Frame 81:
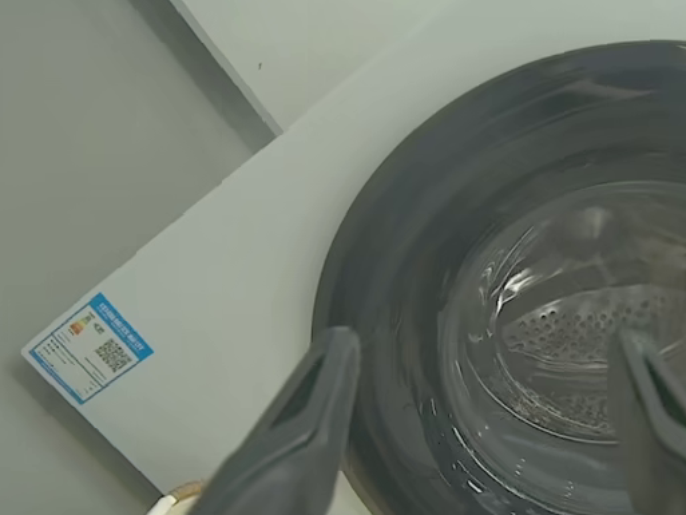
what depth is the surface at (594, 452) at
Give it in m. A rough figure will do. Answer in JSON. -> {"value_m": 0.56}
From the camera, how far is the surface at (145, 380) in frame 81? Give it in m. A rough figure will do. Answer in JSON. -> {"value_m": 0.60}
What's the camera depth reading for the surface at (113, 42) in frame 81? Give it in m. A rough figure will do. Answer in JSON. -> {"value_m": 1.15}
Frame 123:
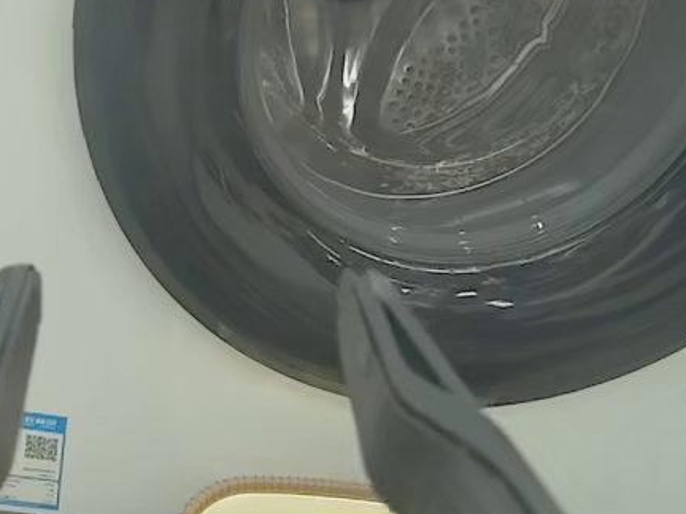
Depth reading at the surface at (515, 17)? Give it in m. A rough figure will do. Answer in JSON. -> {"value_m": 0.52}
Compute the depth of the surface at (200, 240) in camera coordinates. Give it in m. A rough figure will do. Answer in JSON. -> {"value_m": 0.49}
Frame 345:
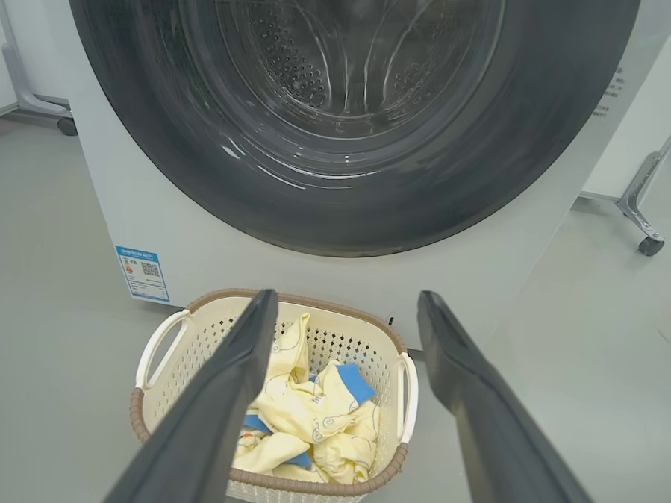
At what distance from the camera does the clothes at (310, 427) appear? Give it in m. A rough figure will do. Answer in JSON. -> {"value_m": 0.42}
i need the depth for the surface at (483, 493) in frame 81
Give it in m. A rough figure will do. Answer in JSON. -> {"value_m": 0.54}
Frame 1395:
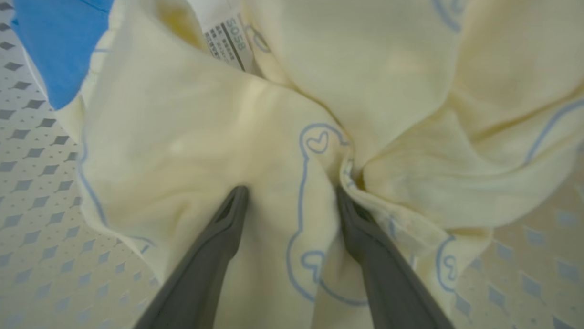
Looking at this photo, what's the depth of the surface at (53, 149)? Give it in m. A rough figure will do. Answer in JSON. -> {"value_m": 0.13}
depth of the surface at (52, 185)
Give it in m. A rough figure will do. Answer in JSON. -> {"value_m": 0.13}
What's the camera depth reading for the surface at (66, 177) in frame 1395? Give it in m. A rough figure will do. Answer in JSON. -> {"value_m": 0.13}
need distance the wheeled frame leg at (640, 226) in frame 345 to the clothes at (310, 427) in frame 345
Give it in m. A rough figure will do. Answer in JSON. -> {"value_m": 1.10}
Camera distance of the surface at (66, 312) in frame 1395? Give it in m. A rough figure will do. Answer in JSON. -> {"value_m": 0.12}
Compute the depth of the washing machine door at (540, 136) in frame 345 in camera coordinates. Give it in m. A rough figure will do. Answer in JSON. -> {"value_m": 0.33}
